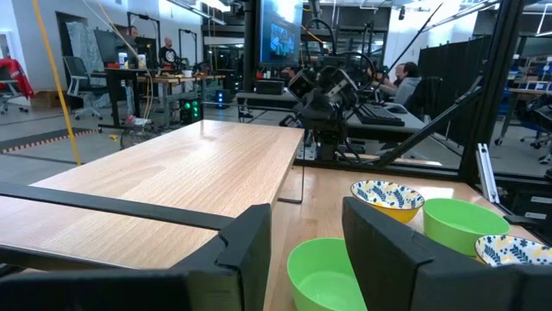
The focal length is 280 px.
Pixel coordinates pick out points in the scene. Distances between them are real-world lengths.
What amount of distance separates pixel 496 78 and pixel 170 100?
14.756 ft

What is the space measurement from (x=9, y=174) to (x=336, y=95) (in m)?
3.180

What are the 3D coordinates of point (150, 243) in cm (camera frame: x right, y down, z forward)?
(-7.5, 5.0, 16.3)

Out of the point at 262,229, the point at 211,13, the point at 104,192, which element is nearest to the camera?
the point at 262,229

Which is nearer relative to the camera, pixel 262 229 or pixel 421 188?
pixel 262 229

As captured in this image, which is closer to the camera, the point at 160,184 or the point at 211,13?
the point at 160,184

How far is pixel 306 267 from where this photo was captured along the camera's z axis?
1.130ft

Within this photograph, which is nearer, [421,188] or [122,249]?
[122,249]

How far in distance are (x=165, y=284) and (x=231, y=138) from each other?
37.5 cm

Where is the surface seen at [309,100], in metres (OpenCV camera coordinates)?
(0.064, -0.120, 0.583)

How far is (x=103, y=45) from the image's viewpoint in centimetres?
364.6

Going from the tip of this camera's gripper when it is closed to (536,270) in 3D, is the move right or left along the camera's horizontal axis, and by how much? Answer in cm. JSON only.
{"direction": "right", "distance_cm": 2.2}

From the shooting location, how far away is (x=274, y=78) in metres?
1.219

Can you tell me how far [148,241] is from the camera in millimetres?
164

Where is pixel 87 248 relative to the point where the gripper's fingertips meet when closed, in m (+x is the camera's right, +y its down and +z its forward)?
(-0.120, 0.032, 0.049)

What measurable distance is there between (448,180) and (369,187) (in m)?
0.321

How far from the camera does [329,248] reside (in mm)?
357

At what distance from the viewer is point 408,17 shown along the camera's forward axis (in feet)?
13.391

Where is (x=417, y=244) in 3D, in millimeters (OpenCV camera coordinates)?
(34, 21, 67)

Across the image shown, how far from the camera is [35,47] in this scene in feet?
17.046

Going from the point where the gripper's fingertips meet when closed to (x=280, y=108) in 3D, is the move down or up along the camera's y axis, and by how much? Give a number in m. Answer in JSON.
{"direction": "up", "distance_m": 0.213}

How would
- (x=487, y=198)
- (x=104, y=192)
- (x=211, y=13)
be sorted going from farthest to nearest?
(x=211, y=13), (x=487, y=198), (x=104, y=192)

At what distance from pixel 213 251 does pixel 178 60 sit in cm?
508.6

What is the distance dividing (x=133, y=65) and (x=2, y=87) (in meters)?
2.957

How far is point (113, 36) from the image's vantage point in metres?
3.737

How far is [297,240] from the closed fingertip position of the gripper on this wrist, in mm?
335

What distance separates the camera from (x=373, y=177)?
27.87 inches
